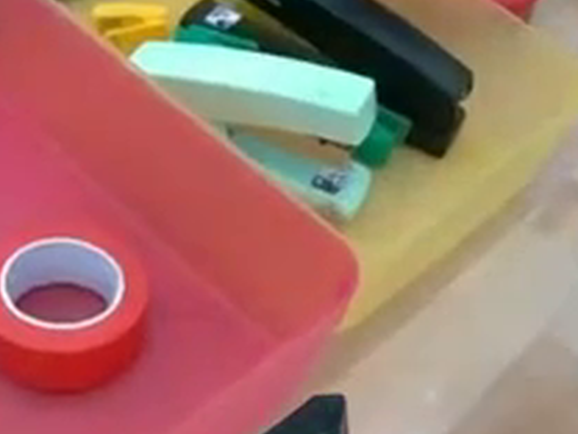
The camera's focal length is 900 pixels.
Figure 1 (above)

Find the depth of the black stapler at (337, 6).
44.5 cm
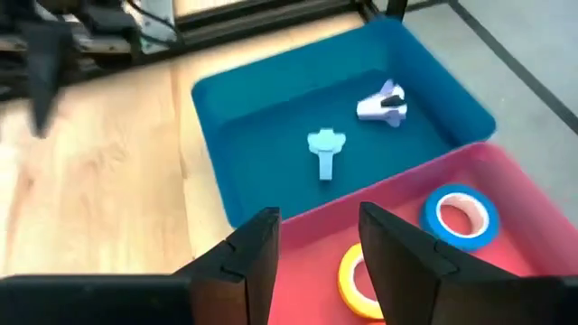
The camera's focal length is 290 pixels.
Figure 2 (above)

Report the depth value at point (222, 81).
31.9 cm
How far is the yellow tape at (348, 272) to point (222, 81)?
23.1 cm
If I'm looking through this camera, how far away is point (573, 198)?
98.8 cm
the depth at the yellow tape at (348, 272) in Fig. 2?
23.6 cm
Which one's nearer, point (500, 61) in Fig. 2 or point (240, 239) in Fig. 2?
Point (240, 239) in Fig. 2
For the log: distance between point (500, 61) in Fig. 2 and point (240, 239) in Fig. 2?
169.4 cm
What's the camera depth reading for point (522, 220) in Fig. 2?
25.3 cm
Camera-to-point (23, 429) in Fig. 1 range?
32.6 cm
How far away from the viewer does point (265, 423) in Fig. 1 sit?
34.8 cm
